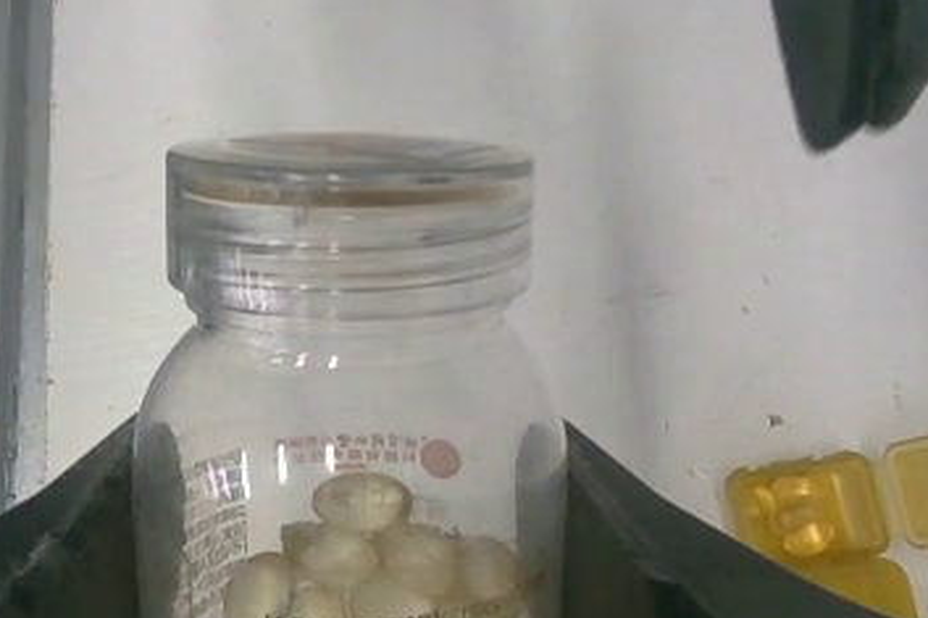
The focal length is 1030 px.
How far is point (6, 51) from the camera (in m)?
0.38
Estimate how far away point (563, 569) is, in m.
0.12
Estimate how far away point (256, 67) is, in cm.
36.1
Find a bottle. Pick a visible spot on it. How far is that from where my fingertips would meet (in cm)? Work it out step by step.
Where the fingertips would meet: pixel (354, 439), depth ≈ 14.9 cm
Bottle: pixel (348, 600), depth ≈ 10.0 cm
Forward = object depth − fingertip depth = 10.0 − 14.9 = -4.9 cm
Right of the fingertips ≈ 0.0 cm
Down from the fingertips ≈ 1.0 cm
Distance = √(forward² + right² + down²) = √((-4.9)² + 0.0² + 1.0²) = 5.0 cm
